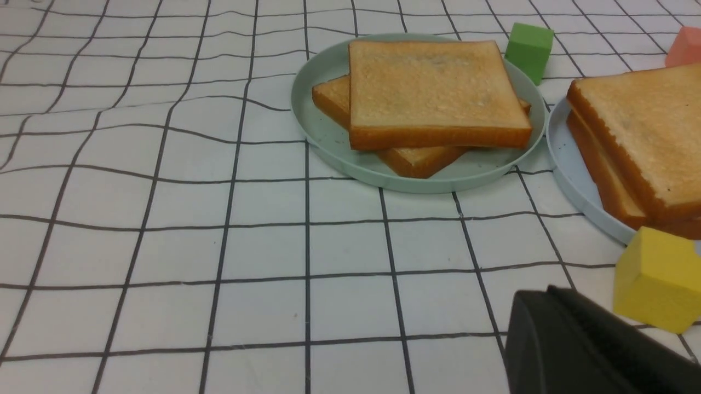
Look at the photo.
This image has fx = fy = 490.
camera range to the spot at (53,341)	23.8 centimetres
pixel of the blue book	not visible
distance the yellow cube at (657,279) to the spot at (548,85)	22.4 centimetres
